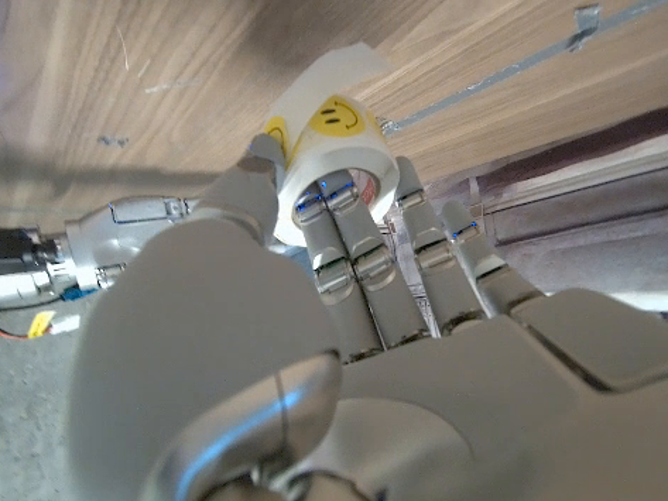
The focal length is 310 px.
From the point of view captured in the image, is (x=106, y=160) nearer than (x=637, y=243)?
Yes

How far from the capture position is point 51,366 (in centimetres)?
60.4

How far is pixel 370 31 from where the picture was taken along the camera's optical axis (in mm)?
188

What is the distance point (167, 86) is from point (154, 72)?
0.60 inches

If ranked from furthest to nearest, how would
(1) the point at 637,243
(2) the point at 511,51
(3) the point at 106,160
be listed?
(1) the point at 637,243 > (3) the point at 106,160 > (2) the point at 511,51

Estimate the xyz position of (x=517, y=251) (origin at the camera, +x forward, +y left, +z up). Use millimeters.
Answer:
(466, -285, -2)

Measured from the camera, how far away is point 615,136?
15.24 inches

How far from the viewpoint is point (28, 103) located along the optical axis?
0.221 metres

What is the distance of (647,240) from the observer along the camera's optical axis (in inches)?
13.99

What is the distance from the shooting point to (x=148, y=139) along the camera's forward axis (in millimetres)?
289

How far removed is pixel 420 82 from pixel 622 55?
16.5 centimetres

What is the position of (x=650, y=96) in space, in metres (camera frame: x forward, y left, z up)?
(0.323, -0.346, 0.154)

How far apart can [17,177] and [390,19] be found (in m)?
0.377

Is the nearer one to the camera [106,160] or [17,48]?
[17,48]

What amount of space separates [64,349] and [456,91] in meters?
0.760

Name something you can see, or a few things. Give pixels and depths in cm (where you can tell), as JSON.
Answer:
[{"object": "tape roll", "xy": [336, 154], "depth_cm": 13.1}, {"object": "yellow smiley sticker", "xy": [331, 119]}]

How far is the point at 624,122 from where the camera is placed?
1.253 ft

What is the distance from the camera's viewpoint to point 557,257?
42.8cm
